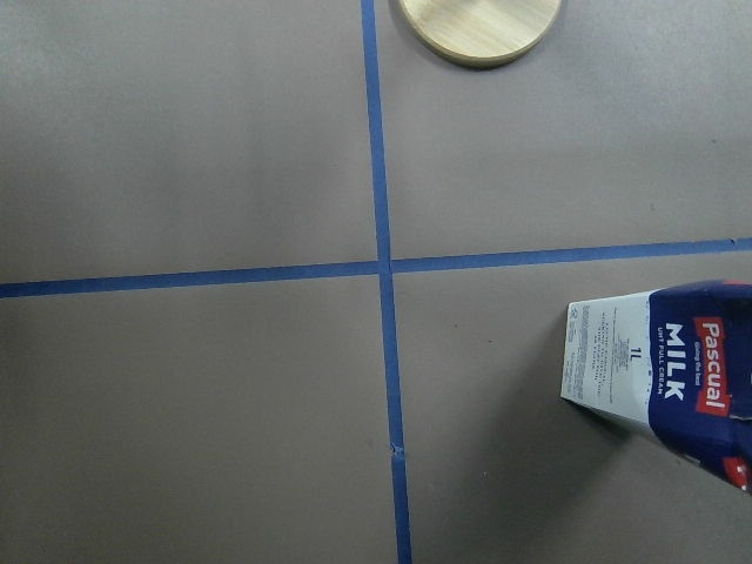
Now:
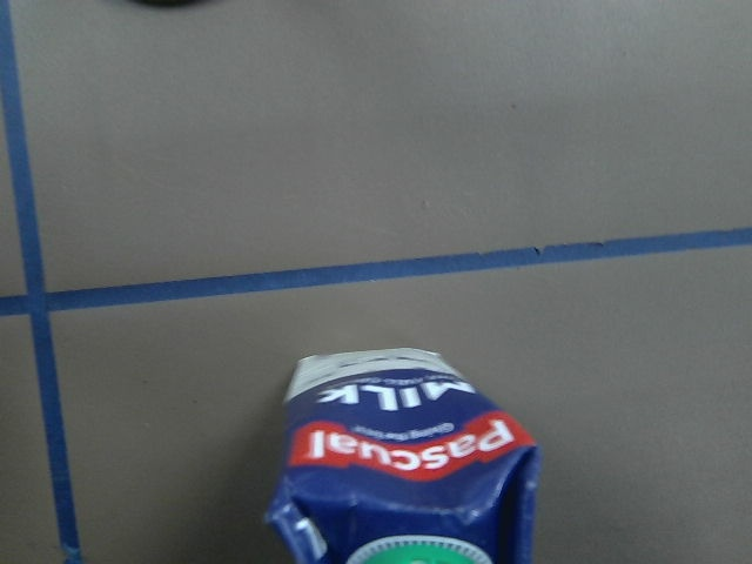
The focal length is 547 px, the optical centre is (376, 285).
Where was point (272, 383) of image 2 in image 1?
[544, 330]
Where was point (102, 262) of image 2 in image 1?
[430, 240]
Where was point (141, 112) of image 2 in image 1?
[460, 139]
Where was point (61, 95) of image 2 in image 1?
[408, 126]
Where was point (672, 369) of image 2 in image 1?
out of view
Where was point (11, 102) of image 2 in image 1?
[374, 130]
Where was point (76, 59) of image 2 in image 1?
[419, 103]
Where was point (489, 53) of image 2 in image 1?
[696, 105]
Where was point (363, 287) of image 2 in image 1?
[610, 263]
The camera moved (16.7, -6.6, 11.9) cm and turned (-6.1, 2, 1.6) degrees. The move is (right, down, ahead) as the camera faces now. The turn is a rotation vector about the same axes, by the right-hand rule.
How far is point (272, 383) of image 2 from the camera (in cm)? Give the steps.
Same point in image 1: (544, 330)
Lens distortion: small
Corrected for the turn = (544, 330) rotated by (6.1, -2, -1.6) degrees = (523, 267)
Parallax in x = 523 − 272 = 251 px
Pixels from centre = 523 − 376 = 147 px
Depth = (focal length × move right − pixels from centre × move ahead) / parallax = (547 × 16.7 − 147 × 11.9) / 251 = (9134.9 − 1749.3) / 251 = 7385.6 / 251 = 29.4 cm
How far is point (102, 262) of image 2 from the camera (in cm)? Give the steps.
Same point in image 1: (430, 240)
Lens distortion: small
Corrected for the turn = (430, 240) rotated by (6.1, -2, -1.6) degrees = (409, 180)
Parallax in x = 409 − 102 = 307 px
Pixels from centre = 409 − 376 = 33 px
Depth = (focal length × move right − pixels from centre × move ahead) / parallax = (547 × 16.7 − 33 × 11.9) / 307 = (9134.9 − 392.7) / 307 = 8742.2 / 307 = 28.5 cm
